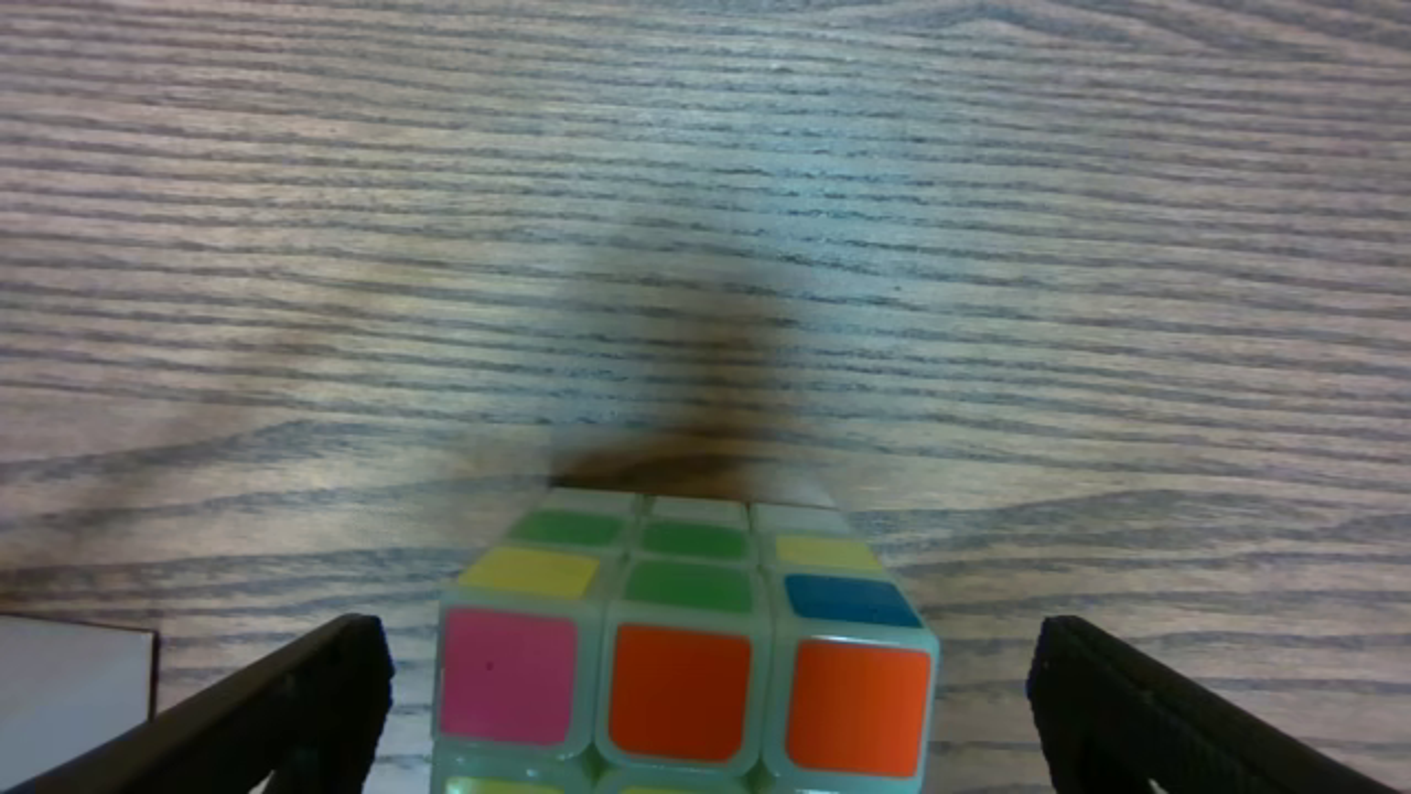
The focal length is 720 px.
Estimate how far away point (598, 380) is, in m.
0.132
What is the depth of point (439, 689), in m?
0.078
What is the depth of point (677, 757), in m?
0.079
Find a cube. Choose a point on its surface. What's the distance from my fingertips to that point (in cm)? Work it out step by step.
Where the fingertips would meet: pixel (697, 657), depth ≈ 9.5 cm
Cube: pixel (684, 673), depth ≈ 7.8 cm
Ahead = object depth − fingertip depth = 7.8 − 9.5 = -1.7 cm
Right of the fingertips ≈ -0.1 cm
Down from the fingertips ≈ -0.4 cm
Distance = √(ahead² + right² + down²) = √((-1.7)² + (-0.1)² + (-0.4)²) = 1.7 cm
